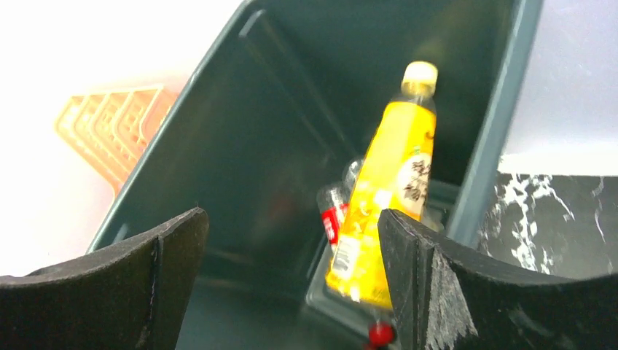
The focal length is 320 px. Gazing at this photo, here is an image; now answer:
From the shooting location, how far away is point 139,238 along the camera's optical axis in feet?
0.337

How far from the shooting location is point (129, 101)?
1.737ft

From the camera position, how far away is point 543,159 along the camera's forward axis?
0.442 meters

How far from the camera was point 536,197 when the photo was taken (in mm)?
432

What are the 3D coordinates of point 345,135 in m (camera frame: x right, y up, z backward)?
(0.055, 0.065, -0.490)

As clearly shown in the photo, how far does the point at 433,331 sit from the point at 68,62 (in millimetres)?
723

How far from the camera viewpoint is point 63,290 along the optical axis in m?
0.061

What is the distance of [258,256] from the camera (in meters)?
0.410

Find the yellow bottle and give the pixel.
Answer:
(386, 197)

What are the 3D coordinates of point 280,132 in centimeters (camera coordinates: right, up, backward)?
(-3.6, 5.9, -40.7)

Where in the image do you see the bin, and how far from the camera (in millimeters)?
(240, 131), 360 millimeters

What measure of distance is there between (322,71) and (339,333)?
363 millimetres

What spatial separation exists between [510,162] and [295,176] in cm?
32.0

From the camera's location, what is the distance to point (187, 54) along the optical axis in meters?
0.471

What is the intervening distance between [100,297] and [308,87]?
1.217 feet

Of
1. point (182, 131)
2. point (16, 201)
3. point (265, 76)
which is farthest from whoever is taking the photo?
point (16, 201)

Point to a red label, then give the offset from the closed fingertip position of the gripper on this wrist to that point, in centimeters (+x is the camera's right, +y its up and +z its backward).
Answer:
[332,215], offset (4.2, -3.7, -31.5)

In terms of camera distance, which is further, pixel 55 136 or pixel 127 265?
pixel 55 136

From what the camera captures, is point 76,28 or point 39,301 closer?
point 39,301

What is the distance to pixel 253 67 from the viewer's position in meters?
0.353
